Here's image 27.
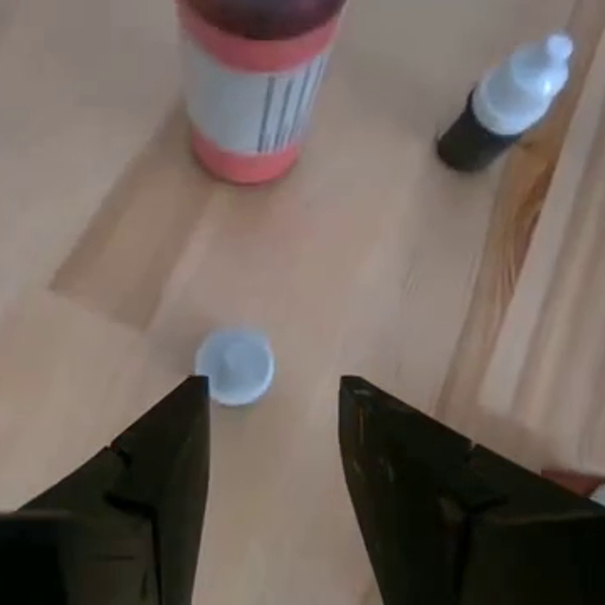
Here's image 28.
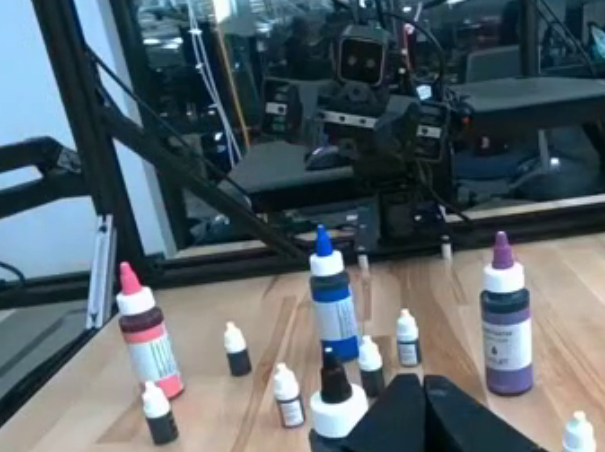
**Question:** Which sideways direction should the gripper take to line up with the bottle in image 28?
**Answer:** Right.

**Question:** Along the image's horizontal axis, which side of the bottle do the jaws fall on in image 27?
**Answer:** Left.

